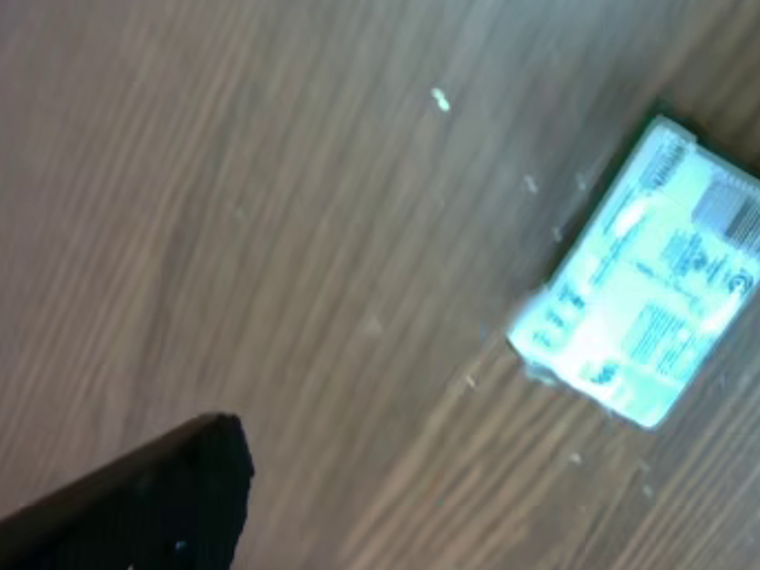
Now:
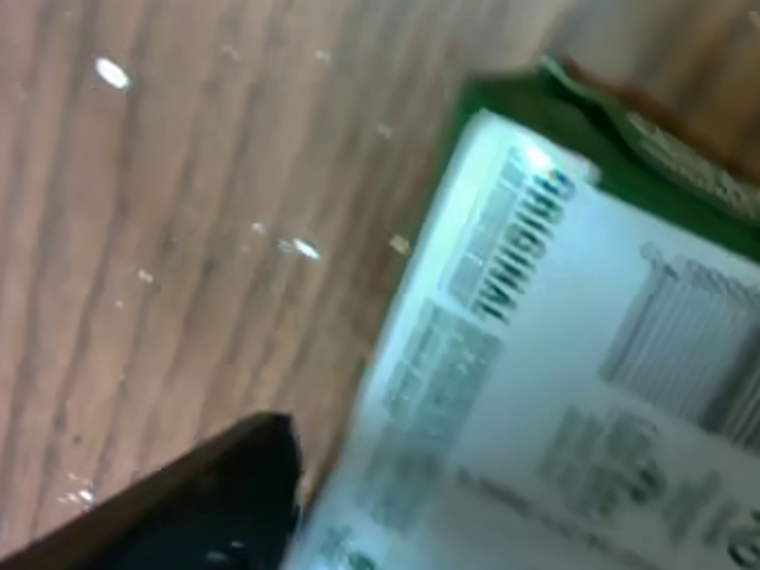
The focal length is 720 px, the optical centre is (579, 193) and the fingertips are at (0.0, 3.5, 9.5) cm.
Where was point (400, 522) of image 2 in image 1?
[597, 282]
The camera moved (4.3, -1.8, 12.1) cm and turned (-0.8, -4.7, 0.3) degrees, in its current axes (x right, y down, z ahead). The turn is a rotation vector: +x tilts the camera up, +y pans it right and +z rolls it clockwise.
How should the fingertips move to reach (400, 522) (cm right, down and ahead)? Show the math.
In image 1: (597, 282)
Lens distortion: small
With the camera's turn undone = (597, 282) rotated by (0.8, 4.7, -0.3) degrees = (657, 272)
Parallax in x = 657 − 400 = 257 px
Pixels from centre = 657 − 579 = 78 px
Depth = (focal length × move right − pixels from centre × move ahead) ÷ parallax = (720 × 4.3 − 78 × 12.1) ÷ 257 = (3096 − 943.8) ÷ 257 = 2152.2 ÷ 257 = 8.4 cm
Right of the camera = (x − centre x) × depth ÷ focal length = (400 − 579) × 8.4 ÷ 720 = -2.1 cm
Down from the camera = (y − centre y) × depth ÷ focal length = (522 − 193) × 8.4 ÷ 720 = 3.8 cm
From the fingertips = (right, down, depth) − fingertips = (-2.1, 3.8, 8.4) − (0.0, 3.5, 9.5) = (-2.1, 0.3, -1.1) cm
Between the fingers? maybe
